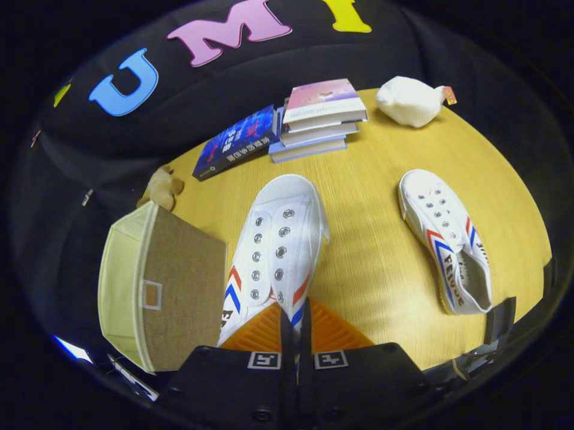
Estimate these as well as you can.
**Question:** When you look at this picture and think about how far things are from the camera, which would you say is nearer, the wooden counter located at (376, 263) or the blue book located at (236, 143)?
**Answer:** That's the wooden counter.

**Question:** From the camera, how far is the surface at (396, 110) in inches?
**Answer:** Roughly 12.1 inches.

**Question:** How far is the surface at (247, 203) from me, looking through this camera in inches?
**Answer:** Close to 15.5 inches.

**Question:** How far does the surface at (184, 321) sit from the surface at (396, 110) in inches?
**Answer:** 22.2 inches or so.

**Question:** Is the surface at (449, 194) nearer than 4 inches to the camera or not? True or false?
**Answer:** False.

**Question:** Distance of the surface at (184, 321) from the lens in inches?
**Answer:** 7.8 inches, roughly.

**Question:** At what distance from the camera does the surface at (405, 211) appear in inches?
**Answer:** It's about 9.4 inches away.

